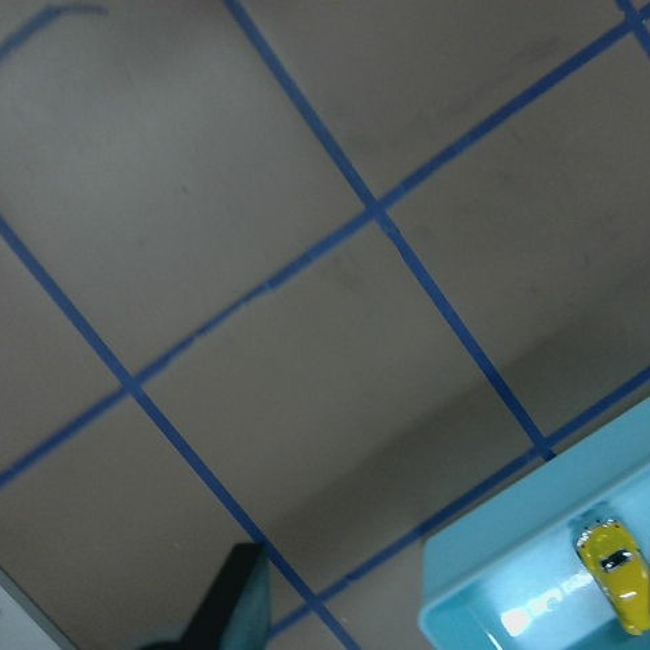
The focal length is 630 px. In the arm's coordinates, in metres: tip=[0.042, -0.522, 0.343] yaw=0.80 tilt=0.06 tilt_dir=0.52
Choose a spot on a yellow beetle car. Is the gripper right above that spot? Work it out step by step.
Yellow beetle car: pixel (605, 547)
Where the gripper would land: (400, 342)
Error right in the image ≈ 0.164 m
Error up in the image ≈ -0.174 m
Image right, in the arm's axes = (cos(yaw), sin(yaw)) = (cos(0.80), sin(0.80)) = (0.697, 0.717)
Image up, in the arm's axes = (-sin(yaw), cos(yaw)) = (-0.717, 0.697)
Move = error right * image right + error up * image up = 0.164 * (0.697, 0.717) + (-0.174) * (-0.717, 0.697) = (0.239, -0.004) m
New position = tip + move = (0.042, -0.522) + (0.239, -0.004) = (0.281, -0.526) m
Length of the move = sqrt(0.239^2 + (-0.004)^2) = 0.239 m
Lined up (within 0.02 m)? 0.239 >= 0.02, so no
